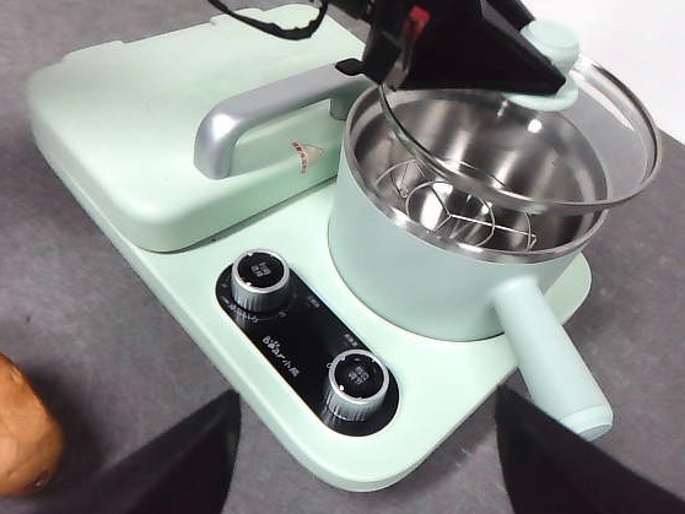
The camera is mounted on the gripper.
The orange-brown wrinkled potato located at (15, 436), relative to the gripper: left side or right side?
Left.
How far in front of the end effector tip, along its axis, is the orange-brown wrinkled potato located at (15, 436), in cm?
11.9 cm.
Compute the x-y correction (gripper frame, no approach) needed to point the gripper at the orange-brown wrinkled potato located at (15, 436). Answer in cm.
17.1 cm left, then 9.8 cm down.
